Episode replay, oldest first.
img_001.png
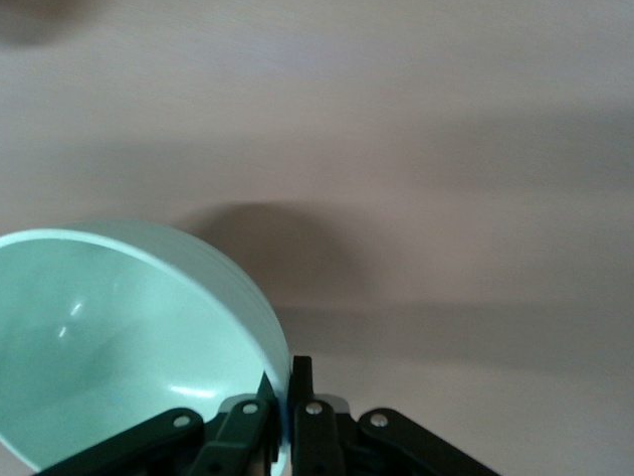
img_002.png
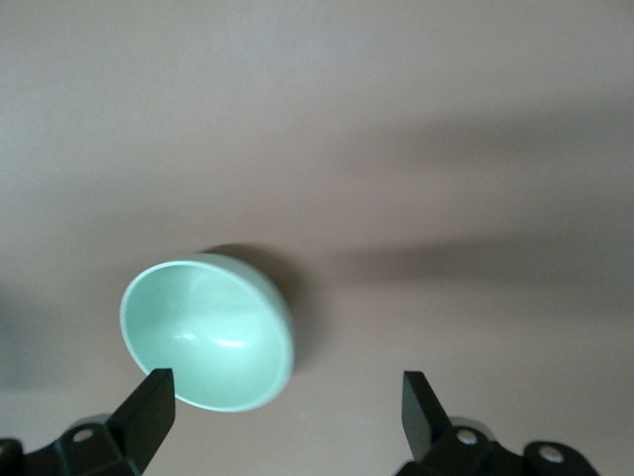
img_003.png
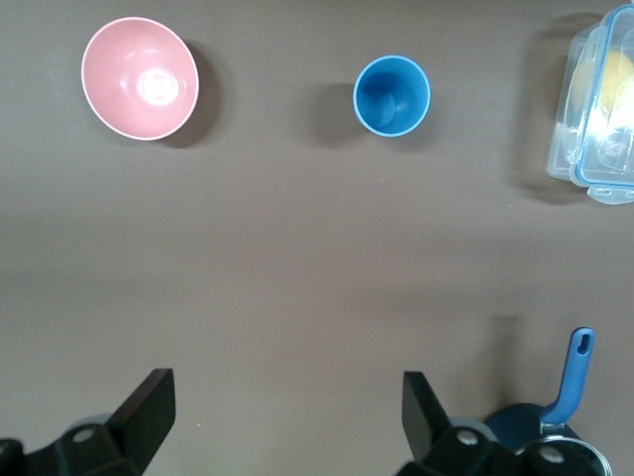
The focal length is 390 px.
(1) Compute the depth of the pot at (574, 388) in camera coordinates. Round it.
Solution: About 51 centimeters.
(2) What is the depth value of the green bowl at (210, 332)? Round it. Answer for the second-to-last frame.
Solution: 33 centimeters, roughly.
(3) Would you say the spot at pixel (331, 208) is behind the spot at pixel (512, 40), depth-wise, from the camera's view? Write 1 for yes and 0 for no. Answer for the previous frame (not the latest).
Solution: 1
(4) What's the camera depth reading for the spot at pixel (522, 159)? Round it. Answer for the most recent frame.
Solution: Somewhere near 54 centimeters.
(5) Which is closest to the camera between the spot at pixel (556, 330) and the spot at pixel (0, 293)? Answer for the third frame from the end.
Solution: The spot at pixel (0, 293) sits closer.
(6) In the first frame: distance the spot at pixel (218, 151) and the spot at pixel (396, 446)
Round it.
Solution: Roughly 14 centimeters in a straight line.
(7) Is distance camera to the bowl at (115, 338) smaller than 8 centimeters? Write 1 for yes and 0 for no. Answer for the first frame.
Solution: 0
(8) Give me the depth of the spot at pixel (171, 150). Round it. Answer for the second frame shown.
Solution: I'd estimate 30 centimeters.
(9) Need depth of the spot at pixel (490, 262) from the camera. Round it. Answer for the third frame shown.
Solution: The depth is 57 centimeters.
